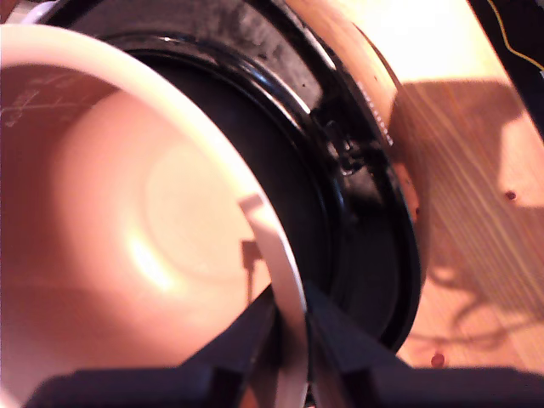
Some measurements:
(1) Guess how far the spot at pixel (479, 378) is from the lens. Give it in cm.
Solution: 5.5 centimeters or so.
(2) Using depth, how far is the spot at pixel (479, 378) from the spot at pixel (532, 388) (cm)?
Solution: Somewhere around 0.7 centimeters.
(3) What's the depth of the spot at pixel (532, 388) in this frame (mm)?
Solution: About 52 millimeters.
